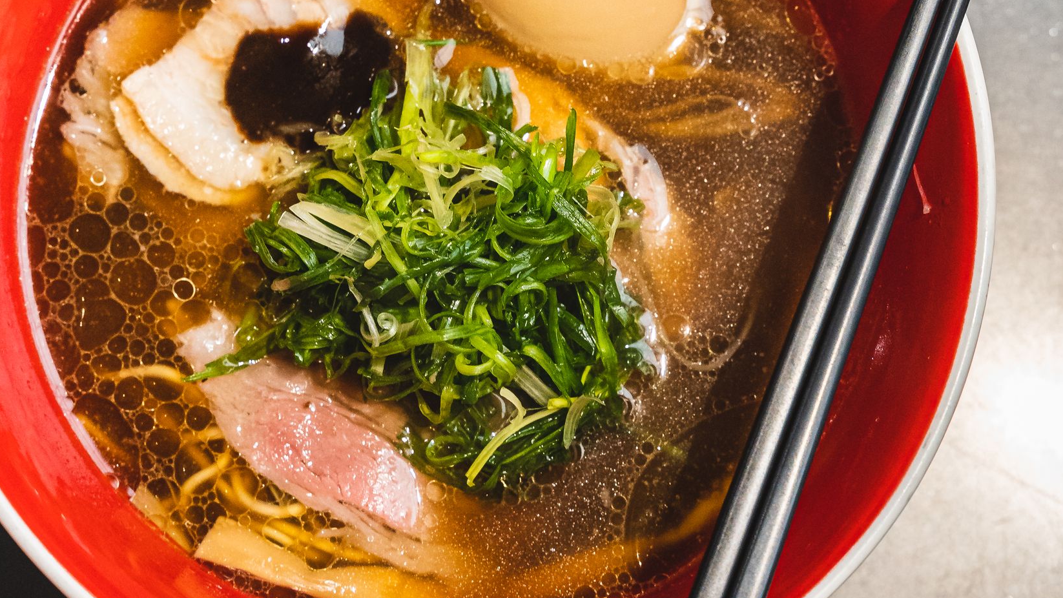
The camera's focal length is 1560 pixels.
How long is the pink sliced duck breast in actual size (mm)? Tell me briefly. It measures roughly 64 mm.
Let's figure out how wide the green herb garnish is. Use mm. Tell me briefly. That'd be about 72 mm.
